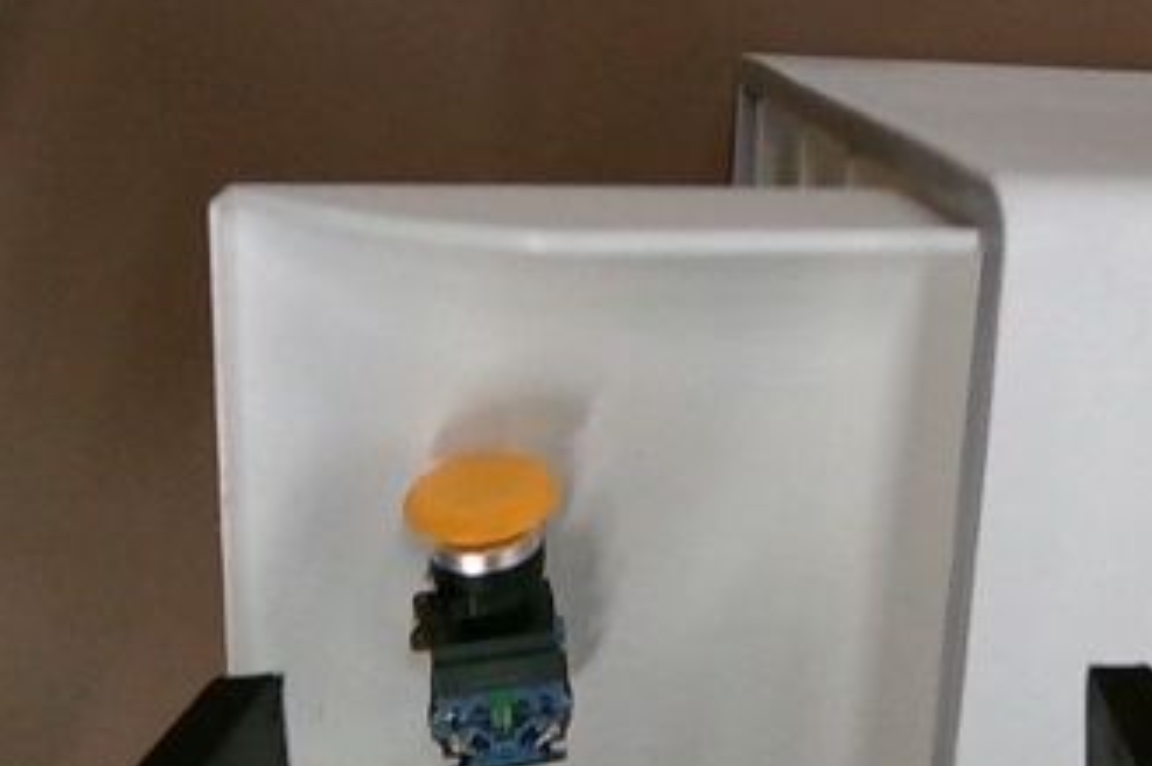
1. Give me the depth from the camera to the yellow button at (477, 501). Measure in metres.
0.333
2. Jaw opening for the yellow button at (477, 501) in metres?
0.037
